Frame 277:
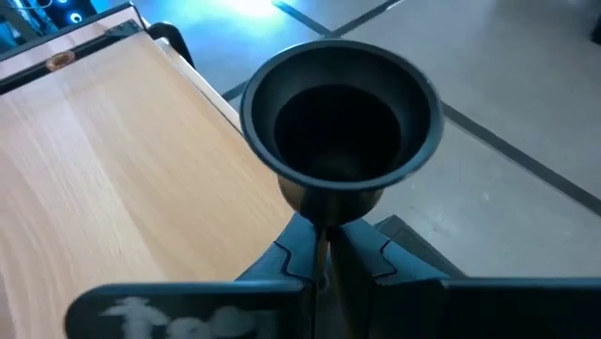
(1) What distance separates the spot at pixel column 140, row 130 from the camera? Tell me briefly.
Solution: Estimated at 47.0 cm.
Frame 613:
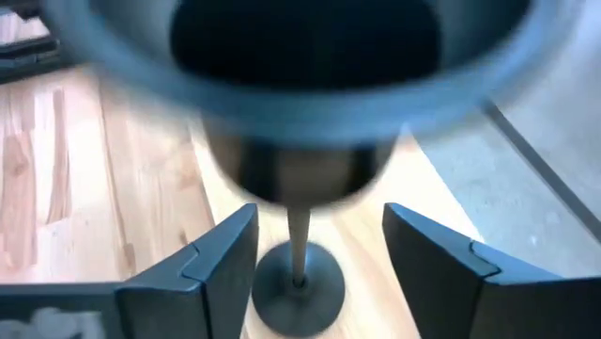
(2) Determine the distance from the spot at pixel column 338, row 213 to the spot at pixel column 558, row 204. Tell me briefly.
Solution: I get 153.6 cm.
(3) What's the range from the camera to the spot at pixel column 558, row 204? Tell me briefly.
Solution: The depth is 132.0 cm.
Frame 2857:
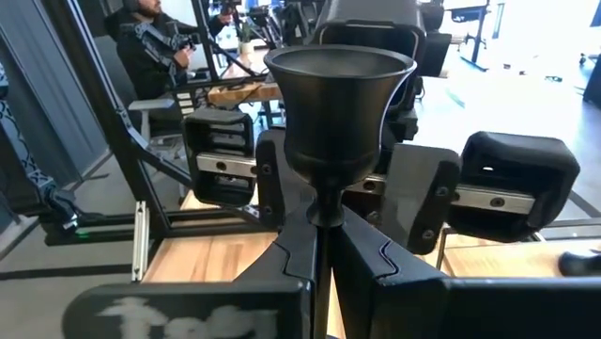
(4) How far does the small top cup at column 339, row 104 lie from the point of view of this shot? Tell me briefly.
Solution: Maybe 7.4 cm.
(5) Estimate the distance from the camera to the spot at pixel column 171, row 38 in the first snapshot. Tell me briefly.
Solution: That's 59.5 cm.
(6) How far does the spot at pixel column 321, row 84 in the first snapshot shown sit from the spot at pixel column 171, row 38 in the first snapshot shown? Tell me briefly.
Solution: 61.2 cm or so.
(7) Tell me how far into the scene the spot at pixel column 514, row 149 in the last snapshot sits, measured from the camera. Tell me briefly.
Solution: 13.5 cm or so.
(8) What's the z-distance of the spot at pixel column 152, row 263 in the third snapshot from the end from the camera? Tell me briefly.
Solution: I'd say 35.8 cm.
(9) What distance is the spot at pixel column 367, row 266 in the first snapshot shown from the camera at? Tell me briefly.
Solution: 6.5 cm.
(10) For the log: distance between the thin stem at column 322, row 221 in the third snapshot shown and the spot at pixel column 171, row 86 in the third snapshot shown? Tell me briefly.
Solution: Just about 180.5 cm.
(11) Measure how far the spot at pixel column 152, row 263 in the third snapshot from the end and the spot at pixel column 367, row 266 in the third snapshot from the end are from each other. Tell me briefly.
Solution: roughly 36.0 cm
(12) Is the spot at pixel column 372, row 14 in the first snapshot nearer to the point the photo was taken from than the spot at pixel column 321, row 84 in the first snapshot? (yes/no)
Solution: No
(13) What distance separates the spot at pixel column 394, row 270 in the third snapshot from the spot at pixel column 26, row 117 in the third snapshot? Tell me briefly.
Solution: Around 281.4 cm.
